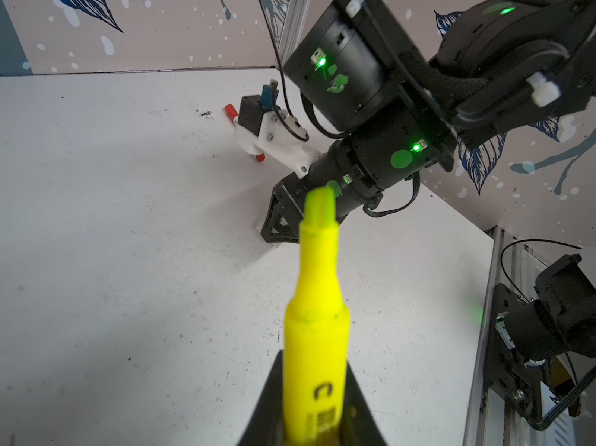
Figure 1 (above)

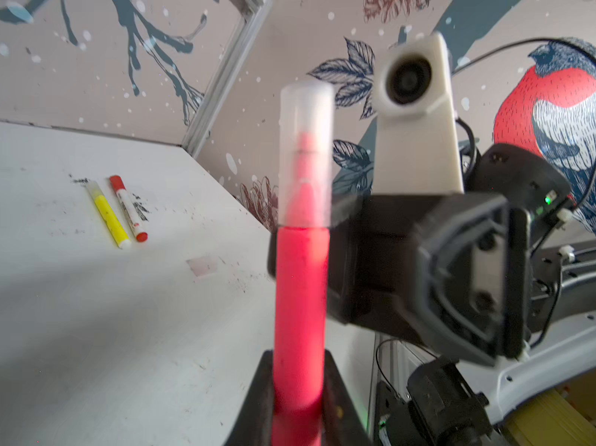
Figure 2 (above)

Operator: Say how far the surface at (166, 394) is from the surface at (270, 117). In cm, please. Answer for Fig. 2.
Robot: Approximately 61.4 centimetres
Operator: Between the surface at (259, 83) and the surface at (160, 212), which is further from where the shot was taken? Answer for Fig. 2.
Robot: The surface at (259, 83)
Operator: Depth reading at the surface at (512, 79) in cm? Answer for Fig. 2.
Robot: Approximately 49.1 centimetres
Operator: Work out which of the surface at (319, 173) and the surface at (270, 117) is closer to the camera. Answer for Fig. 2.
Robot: The surface at (319, 173)
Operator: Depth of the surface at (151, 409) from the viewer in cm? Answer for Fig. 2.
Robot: Approximately 23.8 centimetres
